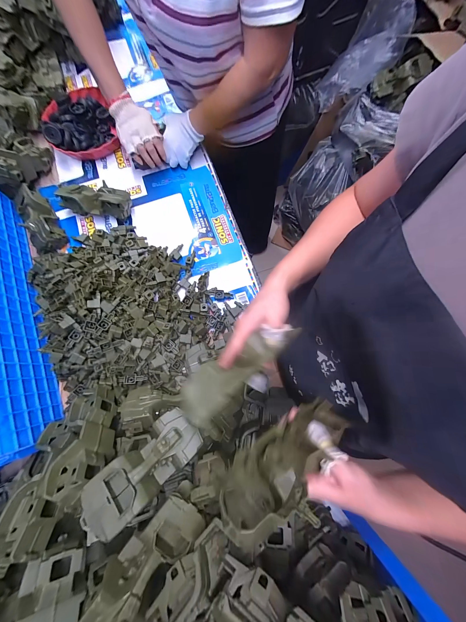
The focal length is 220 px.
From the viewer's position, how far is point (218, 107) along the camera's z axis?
1.579 feet

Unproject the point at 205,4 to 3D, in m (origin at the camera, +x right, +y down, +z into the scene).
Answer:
(-0.044, -0.481, 0.347)

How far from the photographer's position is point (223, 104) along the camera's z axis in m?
0.473

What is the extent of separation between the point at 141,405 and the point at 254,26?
660 mm

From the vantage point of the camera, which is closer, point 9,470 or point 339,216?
point 339,216

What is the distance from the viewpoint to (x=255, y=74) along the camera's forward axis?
42.0cm

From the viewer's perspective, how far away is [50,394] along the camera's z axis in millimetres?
471

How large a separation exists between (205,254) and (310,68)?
1.004m

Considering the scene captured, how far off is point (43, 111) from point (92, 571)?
108.7cm

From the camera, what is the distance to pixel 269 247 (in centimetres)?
135.9

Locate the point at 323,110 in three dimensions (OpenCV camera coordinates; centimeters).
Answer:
(41.5, -91.4, 100.9)

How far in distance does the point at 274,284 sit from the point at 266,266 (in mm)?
1107

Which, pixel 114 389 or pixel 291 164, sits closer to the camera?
pixel 114 389

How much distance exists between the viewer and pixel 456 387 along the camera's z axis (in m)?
0.143

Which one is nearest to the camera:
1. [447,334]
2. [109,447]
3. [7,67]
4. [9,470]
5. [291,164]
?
[447,334]

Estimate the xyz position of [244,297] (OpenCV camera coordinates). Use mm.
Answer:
(30, -33, 558)

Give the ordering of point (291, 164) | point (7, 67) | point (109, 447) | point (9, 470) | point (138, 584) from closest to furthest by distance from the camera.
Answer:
1. point (138, 584)
2. point (109, 447)
3. point (9, 470)
4. point (7, 67)
5. point (291, 164)

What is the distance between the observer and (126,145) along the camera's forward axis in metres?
0.551

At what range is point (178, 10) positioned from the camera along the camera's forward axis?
359 millimetres

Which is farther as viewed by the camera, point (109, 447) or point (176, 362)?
point (176, 362)

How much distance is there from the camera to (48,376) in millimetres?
486

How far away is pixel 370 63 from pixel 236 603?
1.534 m

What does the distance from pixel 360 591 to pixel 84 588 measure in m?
0.376
